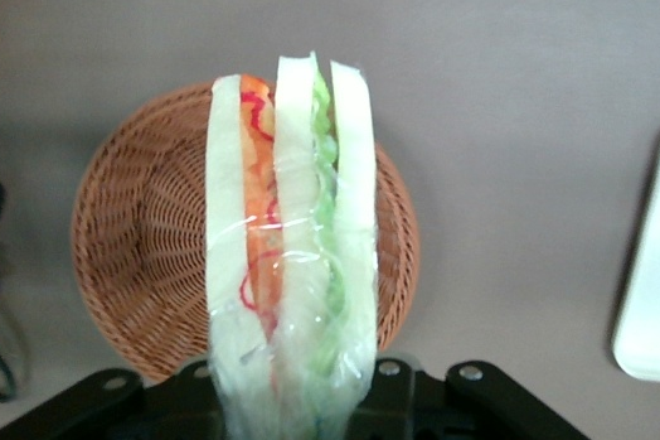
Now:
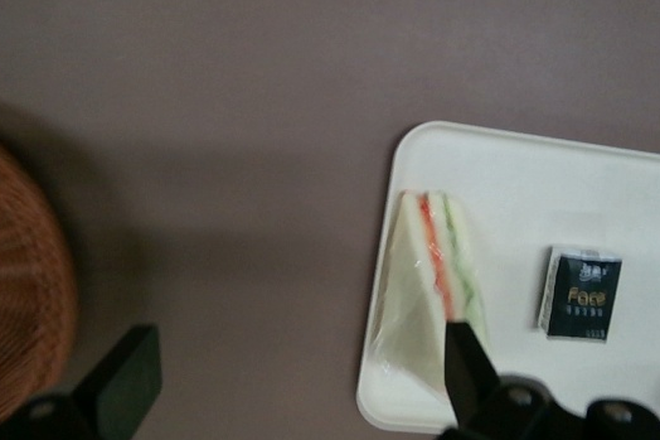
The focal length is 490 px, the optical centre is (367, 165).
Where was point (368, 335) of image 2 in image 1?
[624, 301]
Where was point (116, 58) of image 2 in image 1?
[432, 62]
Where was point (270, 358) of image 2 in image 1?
[538, 318]
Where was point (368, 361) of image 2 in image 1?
[622, 322]
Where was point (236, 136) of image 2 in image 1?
[526, 128]
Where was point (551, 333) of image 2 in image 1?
out of view
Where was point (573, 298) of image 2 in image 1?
out of view
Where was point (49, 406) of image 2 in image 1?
on the gripper
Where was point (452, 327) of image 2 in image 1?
on the gripper
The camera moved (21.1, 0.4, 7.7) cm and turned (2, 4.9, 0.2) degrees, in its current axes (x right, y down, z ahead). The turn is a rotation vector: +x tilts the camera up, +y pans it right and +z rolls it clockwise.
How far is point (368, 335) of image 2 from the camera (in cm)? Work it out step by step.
Match in image 1: (624, 301)
Lens distortion: small
With the camera's turn undone = (624, 301) rotated by (-2, -4.9, -0.2) degrees = (575, 313)
Shift in x = 575 - 368 = 207 px
Pixels from centre = 575 - 367 = 208 px
Depth = (focal length * move right - pixels from centre * move ahead) / shift = (490 * 21.1 - 208 * 7.7) / 207 = (10339 - 1601.6) / 207 = 8737.4 / 207 = 42.2 cm
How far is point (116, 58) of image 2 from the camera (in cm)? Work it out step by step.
Match in image 1: (432, 62)
Lens distortion: small
With the camera's turn undone = (432, 62) rotated by (-2, -4.9, -0.2) degrees = (389, 80)
Shift in x = 389 - 116 = 273 px
Pixels from centre = 389 - 367 = 22 px
Depth = (focal length * move right - pixels from centre * move ahead) / shift = (490 * 21.1 - 22 * 7.7) / 273 = (10339 - 169.4) / 273 = 10169.6 / 273 = 37.3 cm
